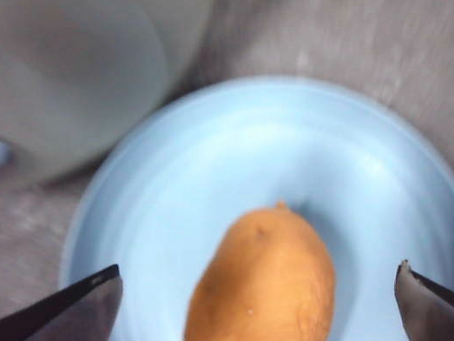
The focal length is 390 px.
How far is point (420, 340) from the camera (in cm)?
11.6
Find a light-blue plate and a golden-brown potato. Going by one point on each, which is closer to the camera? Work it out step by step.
Light-blue plate: at (384, 184), depth ≈ 20.7 cm
Golden-brown potato: at (263, 308), depth ≈ 14.7 cm
Comparison: 14.7 < 20.7
Closer to the camera: golden-brown potato
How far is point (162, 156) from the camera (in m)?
0.217
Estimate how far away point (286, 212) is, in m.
0.174
